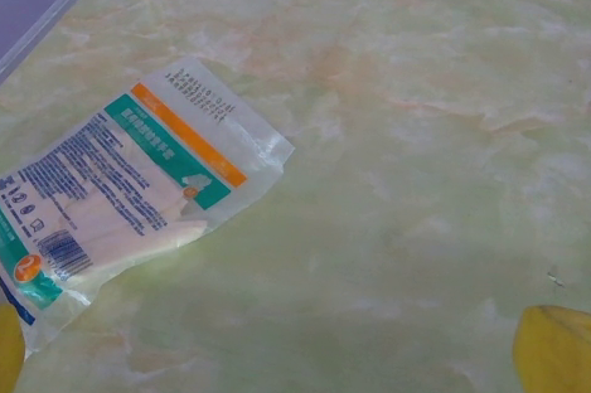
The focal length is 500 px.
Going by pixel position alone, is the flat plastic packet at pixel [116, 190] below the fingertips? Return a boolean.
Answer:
false
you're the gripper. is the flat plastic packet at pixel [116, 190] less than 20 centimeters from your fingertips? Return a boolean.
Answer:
true
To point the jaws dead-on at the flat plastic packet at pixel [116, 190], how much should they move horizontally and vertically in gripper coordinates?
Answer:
6.1 centimeters to the left / 4.1 centimeters down
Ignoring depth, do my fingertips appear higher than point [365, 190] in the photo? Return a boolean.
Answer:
false
